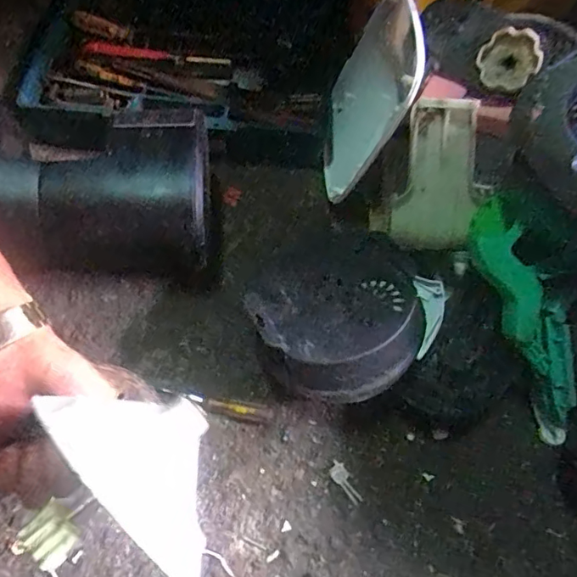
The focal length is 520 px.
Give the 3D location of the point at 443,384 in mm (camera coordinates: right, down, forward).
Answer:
(167, 104, 562)

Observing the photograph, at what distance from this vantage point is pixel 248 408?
21.05 inches

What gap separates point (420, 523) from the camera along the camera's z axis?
0.507 meters

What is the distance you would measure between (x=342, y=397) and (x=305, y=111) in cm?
40.0

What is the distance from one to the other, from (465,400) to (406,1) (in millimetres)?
444

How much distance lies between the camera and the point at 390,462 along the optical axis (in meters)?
0.539

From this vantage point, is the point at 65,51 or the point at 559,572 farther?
the point at 65,51

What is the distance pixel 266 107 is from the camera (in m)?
0.702

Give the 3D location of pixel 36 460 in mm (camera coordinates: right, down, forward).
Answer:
(-167, 114, 346)

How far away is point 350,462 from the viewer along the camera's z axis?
0.536 metres

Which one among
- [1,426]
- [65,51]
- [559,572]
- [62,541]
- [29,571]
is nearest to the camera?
[62,541]

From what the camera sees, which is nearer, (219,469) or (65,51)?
(219,469)

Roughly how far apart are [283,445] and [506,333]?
0.256 m

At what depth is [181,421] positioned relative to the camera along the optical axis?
0.999ft

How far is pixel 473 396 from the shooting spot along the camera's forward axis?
0.557m

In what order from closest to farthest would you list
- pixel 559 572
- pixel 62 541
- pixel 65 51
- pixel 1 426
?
pixel 62 541, pixel 1 426, pixel 559 572, pixel 65 51

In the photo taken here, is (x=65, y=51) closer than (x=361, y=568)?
No

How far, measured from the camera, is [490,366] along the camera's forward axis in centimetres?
55.5

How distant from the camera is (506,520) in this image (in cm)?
51.9

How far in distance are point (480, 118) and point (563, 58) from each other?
105mm

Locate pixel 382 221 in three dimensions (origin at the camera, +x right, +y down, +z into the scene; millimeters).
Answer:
(105, -75, 583)

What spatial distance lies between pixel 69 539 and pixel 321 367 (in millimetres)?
241

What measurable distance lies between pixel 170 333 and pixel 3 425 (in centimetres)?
25.4
